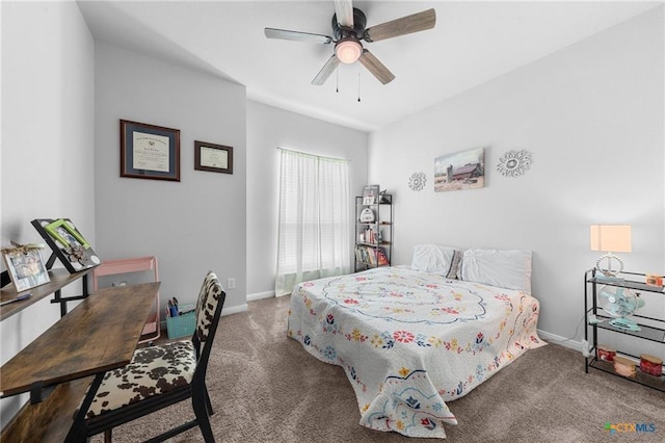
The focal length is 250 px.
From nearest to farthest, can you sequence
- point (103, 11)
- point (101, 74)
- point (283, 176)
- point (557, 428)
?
point (557, 428) < point (103, 11) < point (101, 74) < point (283, 176)

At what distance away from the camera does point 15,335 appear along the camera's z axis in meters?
1.07

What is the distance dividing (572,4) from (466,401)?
9.69ft

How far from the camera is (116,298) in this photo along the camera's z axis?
4.49 feet

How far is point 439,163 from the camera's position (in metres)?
3.42

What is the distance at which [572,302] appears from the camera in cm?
233

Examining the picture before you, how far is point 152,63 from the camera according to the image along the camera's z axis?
2533 millimetres

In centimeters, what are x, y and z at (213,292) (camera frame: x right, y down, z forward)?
(-60, 36, 126)

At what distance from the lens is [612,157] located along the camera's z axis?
2.12 m

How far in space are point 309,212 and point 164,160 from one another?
202cm

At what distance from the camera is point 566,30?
215 cm

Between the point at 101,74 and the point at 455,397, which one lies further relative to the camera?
the point at 101,74

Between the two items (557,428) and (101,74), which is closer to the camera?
(557,428)

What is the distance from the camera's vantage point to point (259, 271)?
3627mm

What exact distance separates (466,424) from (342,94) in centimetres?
338

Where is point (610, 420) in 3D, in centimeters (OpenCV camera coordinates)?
(164, 118, 149)

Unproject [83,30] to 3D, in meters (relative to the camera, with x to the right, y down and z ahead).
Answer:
(-2.02, -1.55, 2.04)

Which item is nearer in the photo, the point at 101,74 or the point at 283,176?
the point at 101,74

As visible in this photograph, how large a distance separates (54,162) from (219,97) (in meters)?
1.81

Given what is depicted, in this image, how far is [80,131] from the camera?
1958 millimetres

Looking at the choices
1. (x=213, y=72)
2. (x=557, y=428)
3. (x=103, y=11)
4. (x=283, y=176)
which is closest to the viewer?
(x=557, y=428)

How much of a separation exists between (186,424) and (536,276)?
311 cm

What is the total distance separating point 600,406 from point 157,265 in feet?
12.0
